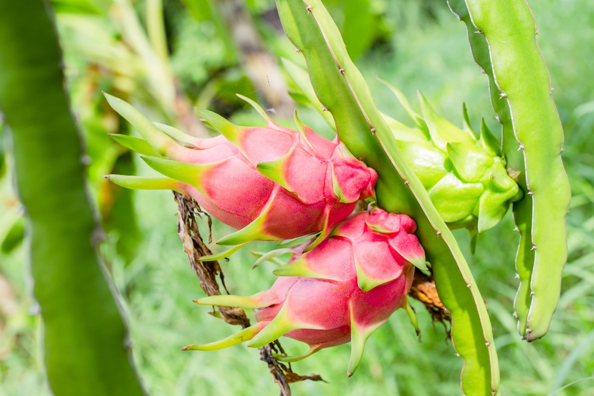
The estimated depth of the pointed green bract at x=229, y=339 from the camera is 34 cm.
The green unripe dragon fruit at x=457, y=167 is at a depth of 37 cm.
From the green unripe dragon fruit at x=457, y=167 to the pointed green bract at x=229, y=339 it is 17 cm.
